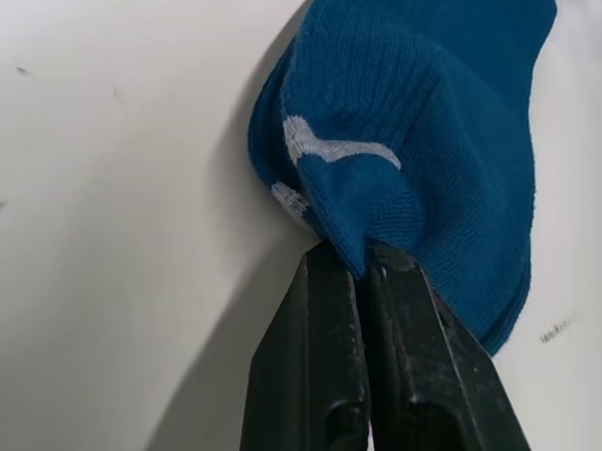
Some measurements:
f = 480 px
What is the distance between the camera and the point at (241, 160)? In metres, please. 0.104 m
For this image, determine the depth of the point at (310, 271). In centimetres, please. 8.0 cm
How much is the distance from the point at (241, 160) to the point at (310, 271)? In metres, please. 0.035 m
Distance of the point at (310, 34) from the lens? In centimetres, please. 11.3 cm
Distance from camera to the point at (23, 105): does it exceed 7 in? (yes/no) No
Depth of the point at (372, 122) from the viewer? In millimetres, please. 112 mm
